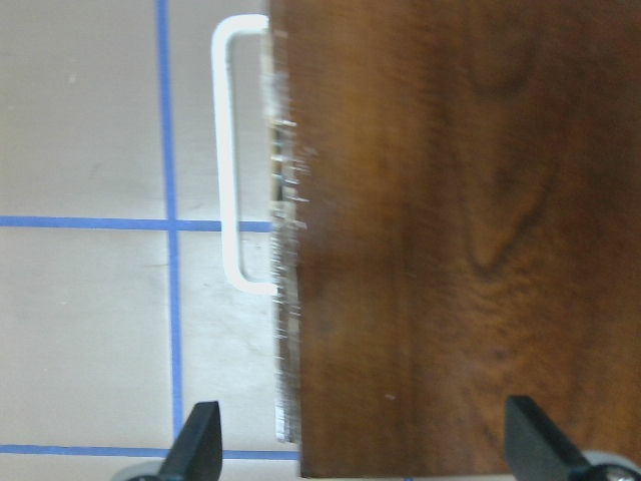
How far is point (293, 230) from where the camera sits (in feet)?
0.769

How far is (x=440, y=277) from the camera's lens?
0.241 m

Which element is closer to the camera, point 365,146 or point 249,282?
point 365,146

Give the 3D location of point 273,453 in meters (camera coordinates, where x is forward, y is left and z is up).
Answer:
(0.484, 0.051, -0.220)

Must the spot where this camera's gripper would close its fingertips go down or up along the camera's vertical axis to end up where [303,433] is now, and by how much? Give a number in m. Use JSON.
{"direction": "down", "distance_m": 0.047}

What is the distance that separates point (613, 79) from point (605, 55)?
0.012 meters

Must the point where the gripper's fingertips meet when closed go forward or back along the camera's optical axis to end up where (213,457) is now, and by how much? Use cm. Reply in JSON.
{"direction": "back", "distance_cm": 2.3}

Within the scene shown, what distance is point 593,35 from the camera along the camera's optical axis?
223mm

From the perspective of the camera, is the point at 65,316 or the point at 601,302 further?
the point at 65,316

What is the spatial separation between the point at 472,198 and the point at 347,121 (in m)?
0.074

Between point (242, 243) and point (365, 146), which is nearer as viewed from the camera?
point (365, 146)

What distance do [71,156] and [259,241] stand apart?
0.630ft

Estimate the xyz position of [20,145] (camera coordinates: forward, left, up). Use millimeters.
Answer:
(433, 283, 90)

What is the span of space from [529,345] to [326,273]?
0.380 feet

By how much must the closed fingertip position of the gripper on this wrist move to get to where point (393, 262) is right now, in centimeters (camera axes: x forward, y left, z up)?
(7.9, -2.4, 4.7)

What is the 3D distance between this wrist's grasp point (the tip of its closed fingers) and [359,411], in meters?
0.098

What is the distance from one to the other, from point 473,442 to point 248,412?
0.278 m

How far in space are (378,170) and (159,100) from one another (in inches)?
11.06

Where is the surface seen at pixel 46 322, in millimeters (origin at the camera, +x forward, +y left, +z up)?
(460, 274, -79)

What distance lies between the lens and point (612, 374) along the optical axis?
251 mm

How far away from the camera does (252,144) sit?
0.433m

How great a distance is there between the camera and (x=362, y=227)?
0.772 ft

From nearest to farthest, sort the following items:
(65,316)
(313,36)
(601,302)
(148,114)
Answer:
1. (313,36)
2. (601,302)
3. (148,114)
4. (65,316)

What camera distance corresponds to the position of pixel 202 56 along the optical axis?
16.60 inches

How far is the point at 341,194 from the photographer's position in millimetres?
232

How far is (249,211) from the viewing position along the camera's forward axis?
17.42 inches

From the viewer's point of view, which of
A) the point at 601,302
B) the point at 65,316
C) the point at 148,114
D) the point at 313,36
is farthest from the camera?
the point at 65,316
